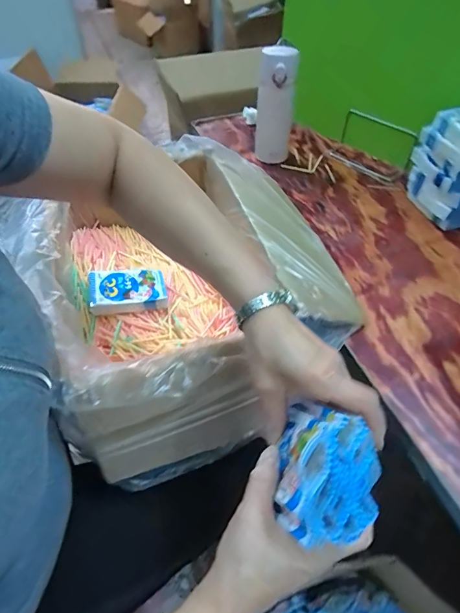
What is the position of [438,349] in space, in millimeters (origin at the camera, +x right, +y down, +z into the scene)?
(266, 55, 479)

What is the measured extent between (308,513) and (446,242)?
528mm

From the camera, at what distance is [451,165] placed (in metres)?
0.562

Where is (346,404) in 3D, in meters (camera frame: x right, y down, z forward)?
(0.087, 0.073, 0.281)

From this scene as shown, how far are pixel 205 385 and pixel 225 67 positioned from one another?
1.226 metres

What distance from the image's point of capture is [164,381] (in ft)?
1.217

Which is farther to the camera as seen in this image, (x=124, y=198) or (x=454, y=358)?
(x=454, y=358)

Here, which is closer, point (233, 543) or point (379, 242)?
point (233, 543)

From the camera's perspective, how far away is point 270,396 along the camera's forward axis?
0.316 m

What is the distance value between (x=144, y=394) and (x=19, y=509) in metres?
0.150

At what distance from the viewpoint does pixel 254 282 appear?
0.325m

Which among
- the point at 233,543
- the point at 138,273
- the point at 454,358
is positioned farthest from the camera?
the point at 138,273

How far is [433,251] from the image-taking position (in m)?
0.597

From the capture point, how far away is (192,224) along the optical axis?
34.1cm

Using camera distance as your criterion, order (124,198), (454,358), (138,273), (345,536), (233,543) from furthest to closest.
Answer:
(138,273) > (454,358) > (124,198) > (233,543) > (345,536)

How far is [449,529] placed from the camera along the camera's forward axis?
44.5 cm

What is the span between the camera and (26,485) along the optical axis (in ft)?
0.752

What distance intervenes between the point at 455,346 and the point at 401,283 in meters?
0.116

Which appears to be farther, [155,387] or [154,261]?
[154,261]

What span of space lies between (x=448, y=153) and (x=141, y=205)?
19.20 inches

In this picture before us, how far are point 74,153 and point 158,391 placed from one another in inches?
8.79

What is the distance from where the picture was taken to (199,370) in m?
0.376

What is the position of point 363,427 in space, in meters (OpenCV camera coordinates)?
(0.096, 0.087, 0.269)
